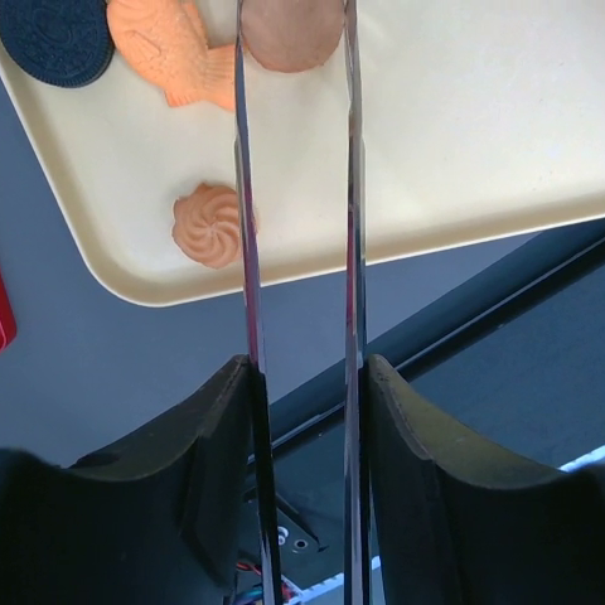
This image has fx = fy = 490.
Query: If the fish-shaped orange cookie at (160, 34) were pushed sideways toward the image's nearest edge, would it go left or right?
Result: left
Query: If I stand where the camera is, which way do I move my hand to go from the fish-shaped orange cookie at (160, 34) to the black cookie at (59, 40), right or left?
Result: left
